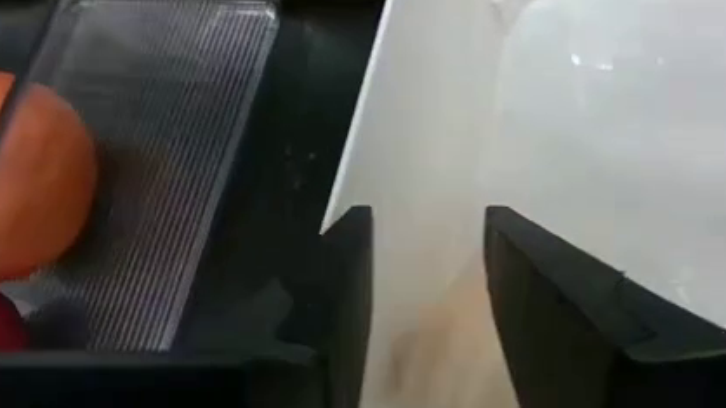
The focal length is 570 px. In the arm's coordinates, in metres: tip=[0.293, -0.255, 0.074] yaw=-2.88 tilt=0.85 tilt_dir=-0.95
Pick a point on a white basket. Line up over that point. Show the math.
White basket: at (669, 144)
Where the gripper would land: (510, 293)
Error right in the picture ≈ 0.051 m
Error up in the picture ≈ 0.039 m
Picture right, in the arm's axes = (cos(yaw), sin(yaw)) = (cos(-2.88), sin(-2.88)) = (-0.966, -0.259)
Picture up, in the arm's axes = (-sin(yaw), cos(yaw)) = (0.259, -0.966)
Move = error right × picture right + error up × picture up = 0.051 × (-0.966, -0.259) + 0.039 × (0.259, -0.966) = (-0.039, -0.051) m
New position = tip + move = (0.293, -0.255) + (-0.039, -0.051) = (0.254, -0.306) m
Distance to move = √((-0.039)² + (-0.051)²) = 0.064 m
Lined up to begin with (within 0.02 m)? 0.064 ≥ 0.02, so no
